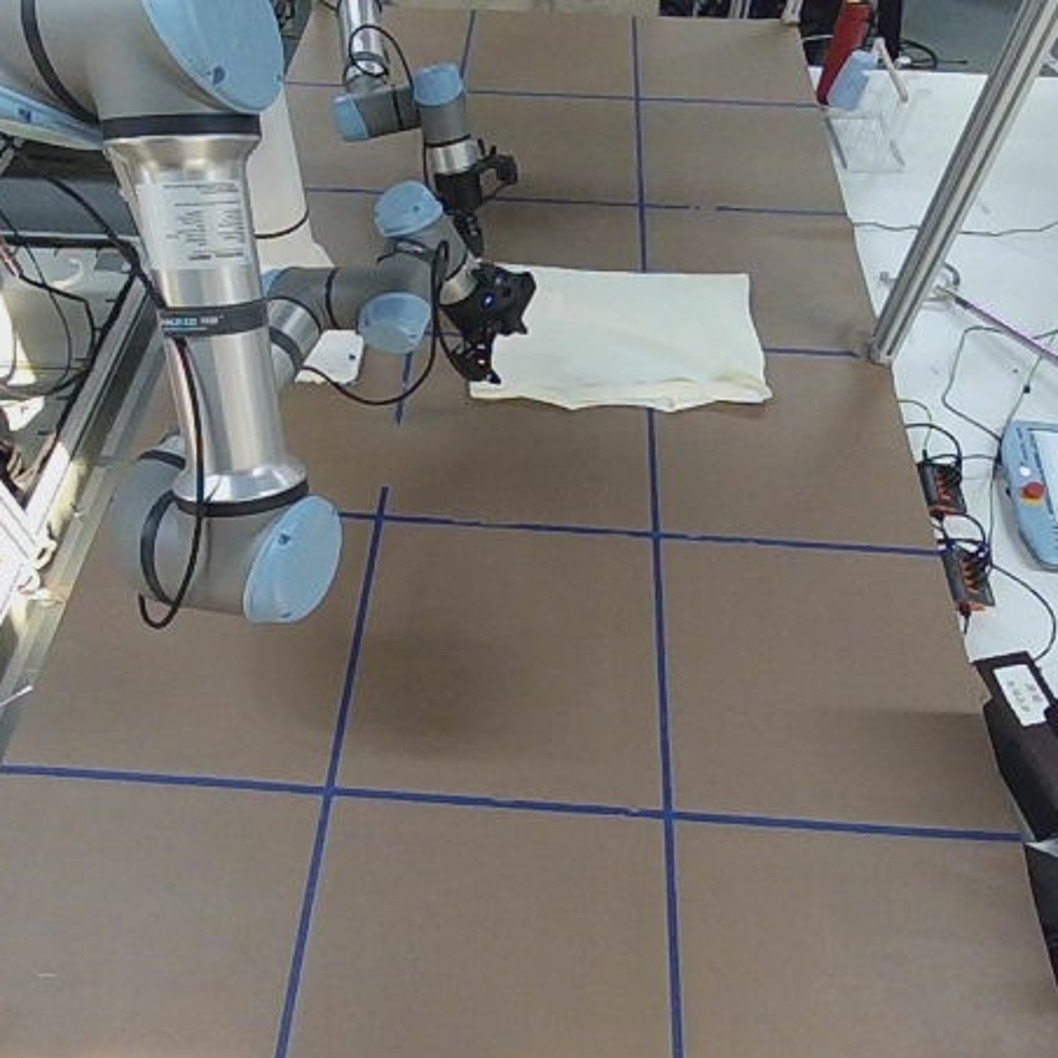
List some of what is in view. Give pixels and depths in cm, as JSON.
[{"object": "pink reach grabber stick", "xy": [949, 291], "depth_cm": 168.0}, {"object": "red cylindrical bottle", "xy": [846, 38], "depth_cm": 198.6}, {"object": "aluminium frame post", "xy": [1026, 45], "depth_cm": 102.1}, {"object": "blue plastic cup", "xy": [848, 80], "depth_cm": 194.8}]
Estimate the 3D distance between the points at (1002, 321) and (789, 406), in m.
0.599
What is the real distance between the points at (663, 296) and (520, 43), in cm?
96.9
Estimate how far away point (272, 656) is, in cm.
112.0
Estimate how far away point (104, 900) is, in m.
0.953
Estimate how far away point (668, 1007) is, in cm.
89.1
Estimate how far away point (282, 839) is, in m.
0.989
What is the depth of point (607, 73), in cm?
199.6
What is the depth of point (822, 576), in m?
1.198
